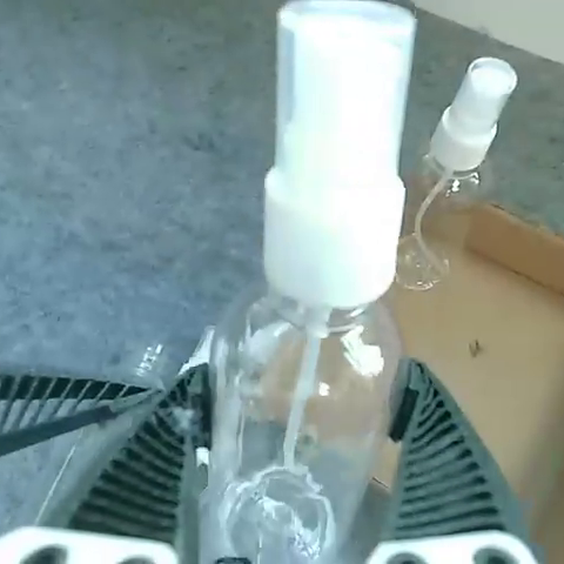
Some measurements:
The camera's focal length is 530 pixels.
Which direction, right or left, gets the bottle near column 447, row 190 over to the cardboard box near column 543, row 335?
Right
To get the bottle to the cardboard box near column 543, row 335, which way does it have to go in the frame: down or up?
Down
The gripper's maximum opening is 4 cm. Is the bottle narrow enough to go between the fingers? Yes or no?
Yes
